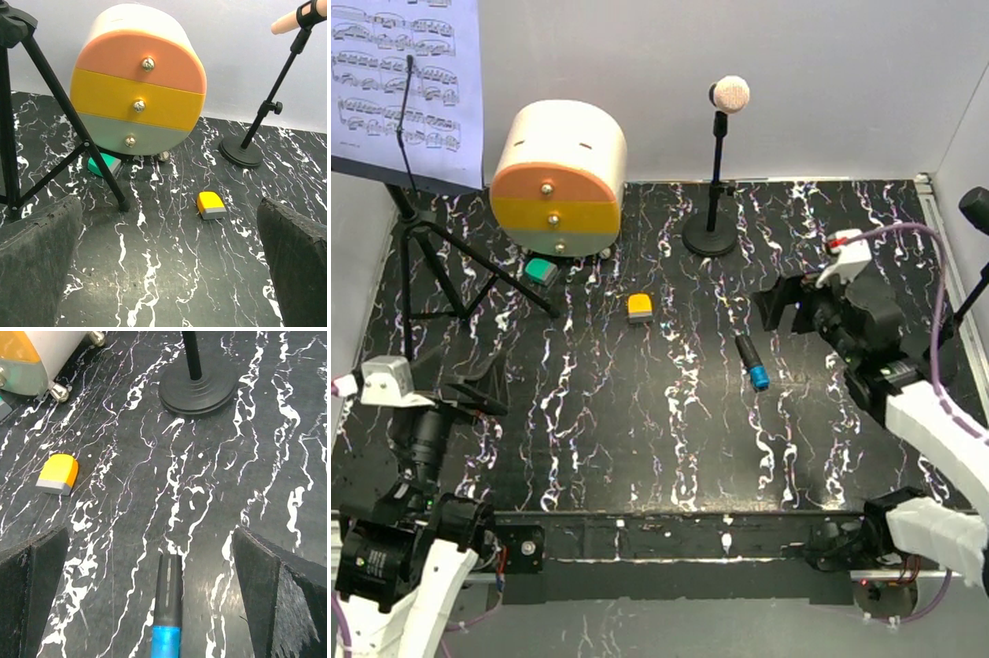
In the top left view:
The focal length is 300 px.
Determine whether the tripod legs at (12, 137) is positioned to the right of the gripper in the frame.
no
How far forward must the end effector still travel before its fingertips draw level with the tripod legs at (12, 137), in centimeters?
17.4 centimeters along the approach axis.
